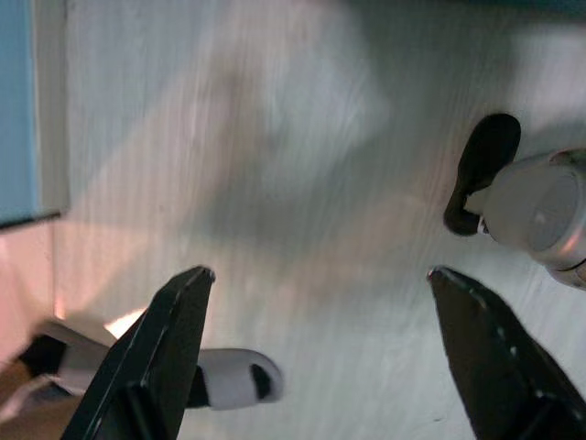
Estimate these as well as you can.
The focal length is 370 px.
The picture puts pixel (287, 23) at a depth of 553 millimetres.
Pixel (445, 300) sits 105 millimetres from the camera.
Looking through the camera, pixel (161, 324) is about 78 millimetres away.
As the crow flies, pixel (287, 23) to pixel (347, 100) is 145 millimetres.
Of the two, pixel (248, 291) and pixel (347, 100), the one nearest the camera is pixel (347, 100).
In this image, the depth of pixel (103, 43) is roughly 637 millimetres.
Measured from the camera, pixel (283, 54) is 560 millimetres away.
